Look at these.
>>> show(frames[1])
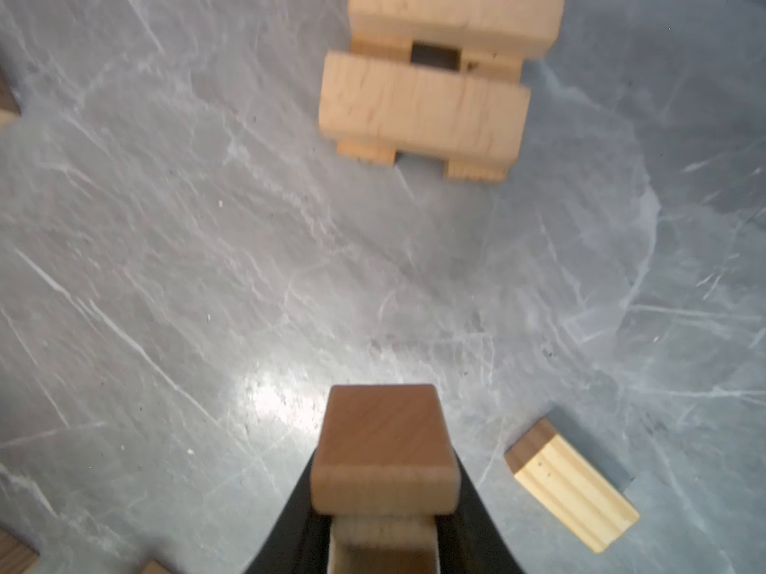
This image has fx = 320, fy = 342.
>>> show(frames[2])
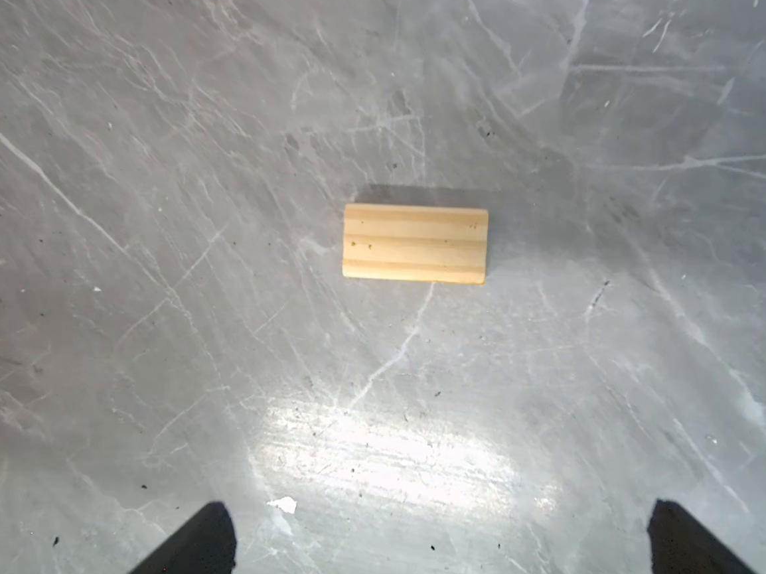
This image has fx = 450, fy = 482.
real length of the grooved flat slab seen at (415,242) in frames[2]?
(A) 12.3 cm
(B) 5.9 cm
B
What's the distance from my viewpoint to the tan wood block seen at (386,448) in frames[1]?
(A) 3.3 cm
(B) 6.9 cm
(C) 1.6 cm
B
